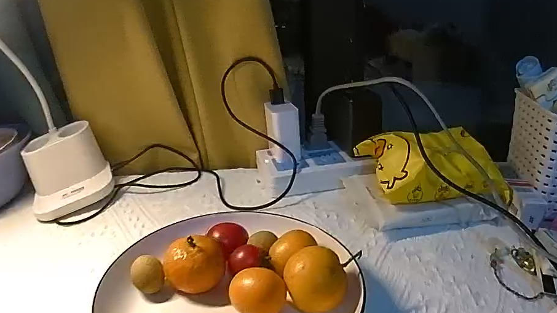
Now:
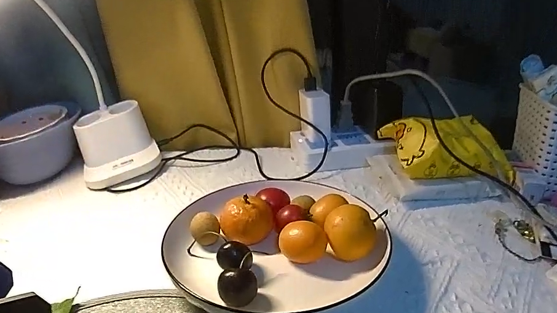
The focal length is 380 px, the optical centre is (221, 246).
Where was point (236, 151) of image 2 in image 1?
[197, 173]
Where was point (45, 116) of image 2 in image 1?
out of view
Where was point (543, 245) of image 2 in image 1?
[546, 278]
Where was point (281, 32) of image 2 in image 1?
[242, 39]
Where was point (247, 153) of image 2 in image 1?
[208, 176]
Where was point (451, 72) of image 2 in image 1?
[437, 77]
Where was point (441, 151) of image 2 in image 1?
[427, 172]
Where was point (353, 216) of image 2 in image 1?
[317, 263]
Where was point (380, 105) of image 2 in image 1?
[356, 118]
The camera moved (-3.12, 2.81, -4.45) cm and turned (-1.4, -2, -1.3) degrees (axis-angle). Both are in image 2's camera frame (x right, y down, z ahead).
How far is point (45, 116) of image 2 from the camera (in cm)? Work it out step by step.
In image 1: out of view, so can't triangulate
Depth by eye ≈ 50.4 cm
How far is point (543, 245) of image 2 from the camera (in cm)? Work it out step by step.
In image 1: (546, 278)
Lens distortion: too large to triangulate
Depth by eye ≈ 26.0 cm
